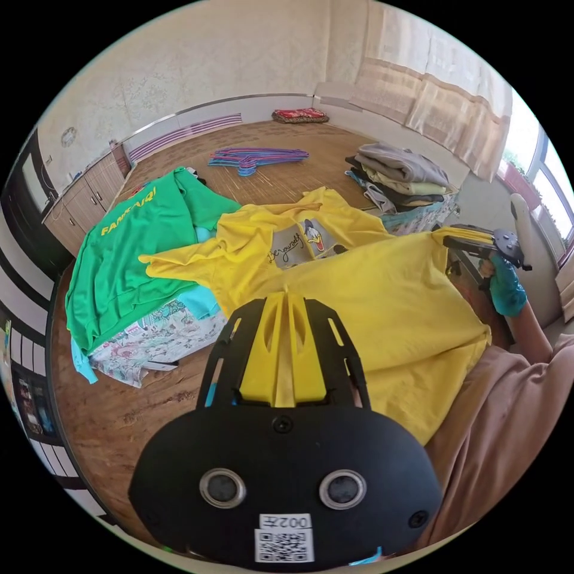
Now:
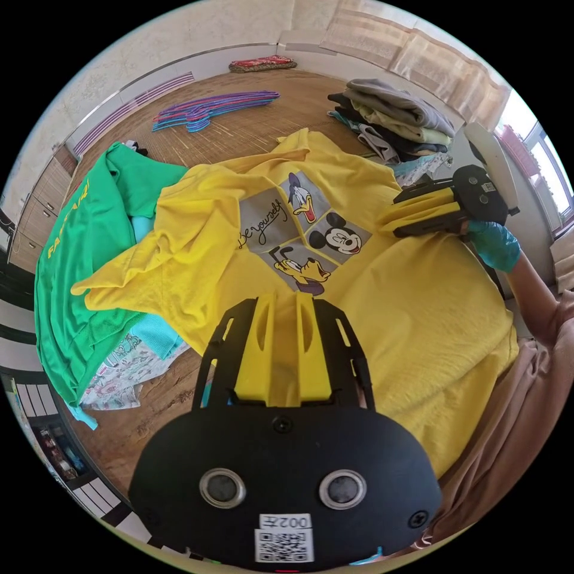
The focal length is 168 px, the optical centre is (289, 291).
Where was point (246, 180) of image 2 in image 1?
[279, 219]
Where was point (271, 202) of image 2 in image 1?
[293, 235]
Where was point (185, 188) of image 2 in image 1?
[239, 216]
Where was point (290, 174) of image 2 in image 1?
[306, 219]
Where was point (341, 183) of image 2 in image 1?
[343, 228]
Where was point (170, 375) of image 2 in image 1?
[175, 373]
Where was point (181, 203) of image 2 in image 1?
[235, 226]
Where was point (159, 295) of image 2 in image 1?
[211, 275]
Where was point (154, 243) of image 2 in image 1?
[216, 243]
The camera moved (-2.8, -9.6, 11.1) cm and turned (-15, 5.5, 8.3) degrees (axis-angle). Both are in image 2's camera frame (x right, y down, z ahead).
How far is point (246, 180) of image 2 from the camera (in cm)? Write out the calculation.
Same point in image 1: (279, 219)
Lens distortion: too large to triangulate
Depth ≈ 21.4 cm
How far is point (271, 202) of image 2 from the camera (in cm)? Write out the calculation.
Same point in image 1: (293, 235)
Lens distortion: too large to triangulate
Depth ≈ 24.0 cm
